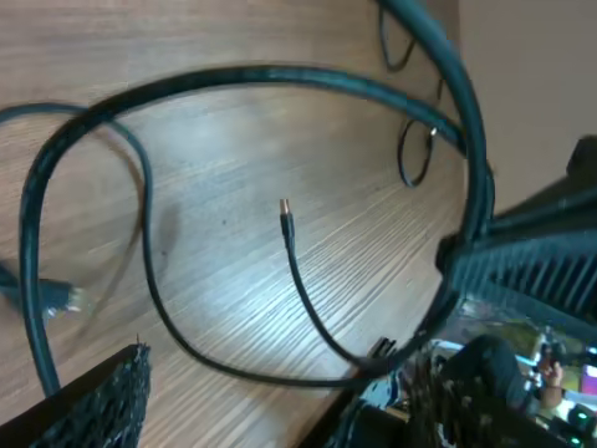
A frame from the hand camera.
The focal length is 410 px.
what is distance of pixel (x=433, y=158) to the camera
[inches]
Around 28.1 in.

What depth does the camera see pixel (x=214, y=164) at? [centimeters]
Depth: 34.0 cm.

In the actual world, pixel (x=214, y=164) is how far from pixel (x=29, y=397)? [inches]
That's roughly 8.2 in.

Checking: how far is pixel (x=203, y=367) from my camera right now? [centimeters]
35.4 cm.

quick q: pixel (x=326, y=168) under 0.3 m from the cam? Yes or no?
No.

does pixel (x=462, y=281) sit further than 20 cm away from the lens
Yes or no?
No.

